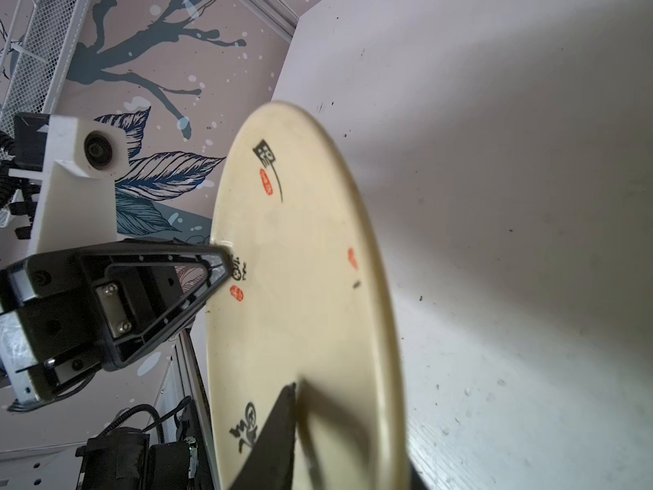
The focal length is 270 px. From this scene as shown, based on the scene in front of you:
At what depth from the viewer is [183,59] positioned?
553mm

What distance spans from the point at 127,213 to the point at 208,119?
0.253 meters

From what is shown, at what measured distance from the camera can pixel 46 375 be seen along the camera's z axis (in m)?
0.135

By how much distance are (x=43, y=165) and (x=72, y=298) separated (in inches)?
2.83

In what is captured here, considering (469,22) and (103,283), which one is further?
(469,22)

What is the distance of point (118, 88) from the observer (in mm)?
513

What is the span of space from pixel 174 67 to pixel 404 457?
698 millimetres

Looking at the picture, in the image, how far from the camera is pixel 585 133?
0.159m

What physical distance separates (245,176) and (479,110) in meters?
0.190

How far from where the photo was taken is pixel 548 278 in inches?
6.17

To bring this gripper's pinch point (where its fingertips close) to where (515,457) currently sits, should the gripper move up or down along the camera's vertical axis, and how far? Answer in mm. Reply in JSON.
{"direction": "down", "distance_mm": 59}

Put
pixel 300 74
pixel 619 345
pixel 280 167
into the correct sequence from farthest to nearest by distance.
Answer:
pixel 300 74 > pixel 619 345 > pixel 280 167

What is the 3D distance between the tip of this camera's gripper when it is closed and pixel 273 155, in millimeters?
85

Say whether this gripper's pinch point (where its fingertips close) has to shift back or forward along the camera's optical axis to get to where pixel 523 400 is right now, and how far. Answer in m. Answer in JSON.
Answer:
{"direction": "forward", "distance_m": 0.058}

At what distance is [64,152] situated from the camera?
15.2cm

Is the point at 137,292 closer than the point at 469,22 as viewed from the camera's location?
Yes

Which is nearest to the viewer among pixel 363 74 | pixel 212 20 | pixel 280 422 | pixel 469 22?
pixel 280 422

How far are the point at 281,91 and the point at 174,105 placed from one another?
0.740ft

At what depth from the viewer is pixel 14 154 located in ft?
0.528

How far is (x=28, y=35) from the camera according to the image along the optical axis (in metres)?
0.421

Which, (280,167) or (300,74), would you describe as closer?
(280,167)

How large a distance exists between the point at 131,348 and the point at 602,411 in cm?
24.0

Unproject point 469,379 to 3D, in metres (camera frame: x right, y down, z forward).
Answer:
(0.091, 0.080, 0.176)

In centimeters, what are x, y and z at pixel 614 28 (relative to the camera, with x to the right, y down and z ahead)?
(17.0, -12.0, 16.1)

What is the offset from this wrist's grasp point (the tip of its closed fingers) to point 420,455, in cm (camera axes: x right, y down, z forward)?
(6.5, 8.5, 9.3)

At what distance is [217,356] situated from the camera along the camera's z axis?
172 mm

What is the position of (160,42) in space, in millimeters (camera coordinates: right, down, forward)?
(-321, -367, 526)
